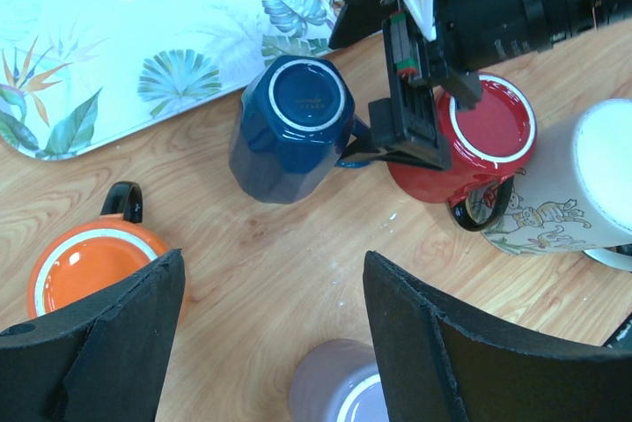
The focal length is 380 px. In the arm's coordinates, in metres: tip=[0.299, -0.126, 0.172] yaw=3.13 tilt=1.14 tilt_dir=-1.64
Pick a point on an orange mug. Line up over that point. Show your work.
Orange mug: at (106, 248)
Where the gripper would land: (247, 285)
Error right in the image ≈ -0.086 m
Error up in the image ≈ 0.014 m
Image right, in the arm's axes = (cos(yaw), sin(yaw)) = (cos(3.13), sin(3.13)) = (-1.000, 0.012)
Image up, in the arm's axes = (-sin(yaw), cos(yaw)) = (-0.012, -1.000)
Move = error right · image right + error up · image up = -0.086 · (-1.000, 0.012) + 0.014 · (-0.012, -1.000) = (0.086, -0.015) m
Target = tip + move = (0.299, -0.126) + (0.086, -0.015) = (0.385, -0.141) m
Length of the move = √(0.086² + (-0.015)²) = 0.087 m
Lined up before the move (within 0.02 m)? 0.087 ≥ 0.02, so no
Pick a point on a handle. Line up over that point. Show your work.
Handle: at (122, 202)
Where the gripper would land: (247, 285)
Error right in the image ≈ -0.085 m
Error up in the image ≈ 0.046 m
Image right, in the arm's axes = (cos(yaw), sin(yaw)) = (cos(3.13), sin(3.13)) = (-1.000, 0.012)
Image up, in the arm's axes = (-sin(yaw), cos(yaw)) = (-0.012, -1.000)
Move = error right · image right + error up · image up = -0.085 · (-1.000, 0.012) + 0.046 · (-0.012, -1.000) = (0.084, -0.047) m
Target = tip + move = (0.299, -0.126) + (0.084, -0.047) = (0.383, -0.173) m
Length of the move = √(0.084² + (-0.047)²) = 0.096 m
Lined up before the move (within 0.02 m)? 0.096 ≥ 0.02, so no
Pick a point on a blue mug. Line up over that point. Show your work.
Blue mug: at (296, 124)
Where the gripper would land: (247, 285)
Error right in the image ≈ 0.018 m
Error up in the image ≈ 0.083 m
Image right, in the arm's axes = (cos(yaw), sin(yaw)) = (cos(3.13), sin(3.13)) = (-1.000, 0.012)
Image up, in the arm's axes = (-sin(yaw), cos(yaw)) = (-0.012, -1.000)
Move = error right · image right + error up · image up = 0.018 · (-1.000, 0.012) + 0.083 · (-0.012, -1.000) = (-0.019, -0.083) m
Target = tip + move = (0.299, -0.126) + (-0.019, -0.083) = (0.280, -0.209) m
Length of the move = √((-0.019)² + (-0.083)²) = 0.085 m
Lined up before the move (within 0.02 m)? 0.085 ≥ 0.02, so no
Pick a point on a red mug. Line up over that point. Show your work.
Red mug: at (490, 131)
Where the gripper would land: (247, 285)
Error right in the image ≈ 0.169 m
Error up in the image ≈ 0.107 m
Image right, in the arm's axes = (cos(yaw), sin(yaw)) = (cos(3.13), sin(3.13)) = (-1.000, 0.012)
Image up, in the arm's axes = (-sin(yaw), cos(yaw)) = (-0.012, -1.000)
Move = error right · image right + error up · image up = 0.169 · (-1.000, 0.012) + 0.107 · (-0.012, -1.000) = (-0.170, -0.105) m
Target = tip + move = (0.299, -0.126) + (-0.170, -0.105) = (0.129, -0.231) m
Length of the move = √((-0.170)² + (-0.105)²) = 0.200 m
Lined up before the move (within 0.02 m)? 0.200 ≥ 0.02, so no
